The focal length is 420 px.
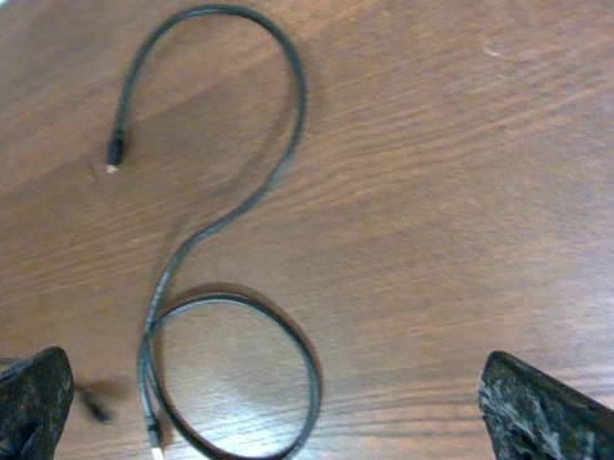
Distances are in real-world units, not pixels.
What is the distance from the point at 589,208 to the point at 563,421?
0.198 metres

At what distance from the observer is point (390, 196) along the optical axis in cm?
26.2

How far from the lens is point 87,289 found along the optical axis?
13.73 inches

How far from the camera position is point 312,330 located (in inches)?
11.42

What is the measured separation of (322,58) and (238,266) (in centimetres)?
15.3

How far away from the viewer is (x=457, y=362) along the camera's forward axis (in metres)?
0.264

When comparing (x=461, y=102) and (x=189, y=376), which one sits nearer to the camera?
(x=461, y=102)

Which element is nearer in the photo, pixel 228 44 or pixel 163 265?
pixel 228 44

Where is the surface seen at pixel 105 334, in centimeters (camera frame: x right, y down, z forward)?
(-17.6, 9.1, 34.9)

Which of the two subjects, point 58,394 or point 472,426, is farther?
point 472,426

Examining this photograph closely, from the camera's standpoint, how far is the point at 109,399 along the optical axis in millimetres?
358

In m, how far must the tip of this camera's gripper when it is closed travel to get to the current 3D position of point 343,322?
0.193

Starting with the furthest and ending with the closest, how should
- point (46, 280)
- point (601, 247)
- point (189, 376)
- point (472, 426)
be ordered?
point (46, 280) > point (189, 376) > point (472, 426) > point (601, 247)

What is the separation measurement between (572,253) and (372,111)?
0.450ft

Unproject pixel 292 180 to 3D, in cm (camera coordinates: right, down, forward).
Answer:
(-1.0, -3.3, 28.0)

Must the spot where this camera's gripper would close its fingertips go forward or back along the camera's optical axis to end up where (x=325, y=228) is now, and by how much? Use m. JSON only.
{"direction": "forward", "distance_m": 0.183}

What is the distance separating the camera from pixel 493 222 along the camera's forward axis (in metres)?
0.247

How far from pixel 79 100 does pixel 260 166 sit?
0.170m

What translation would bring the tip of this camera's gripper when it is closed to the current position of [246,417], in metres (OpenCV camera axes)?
(-0.040, 0.110, 0.222)

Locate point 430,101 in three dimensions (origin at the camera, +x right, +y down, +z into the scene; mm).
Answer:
(72, -75, 248)

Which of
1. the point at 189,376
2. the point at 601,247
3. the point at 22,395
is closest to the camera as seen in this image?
the point at 22,395

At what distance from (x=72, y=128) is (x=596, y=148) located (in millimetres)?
365

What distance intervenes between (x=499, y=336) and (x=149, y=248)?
0.254m

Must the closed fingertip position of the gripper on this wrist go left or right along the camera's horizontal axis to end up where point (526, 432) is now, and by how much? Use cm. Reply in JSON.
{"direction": "right", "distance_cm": 5.0}

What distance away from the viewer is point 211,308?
1.025 feet

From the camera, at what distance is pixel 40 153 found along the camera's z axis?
1.133 feet

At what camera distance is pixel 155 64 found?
0.299 metres
